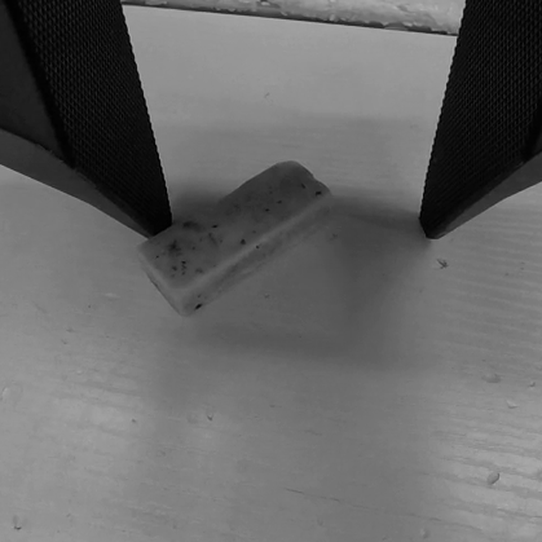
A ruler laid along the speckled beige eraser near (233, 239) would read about 5.3 cm.
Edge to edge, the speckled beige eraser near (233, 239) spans 2.1 cm.
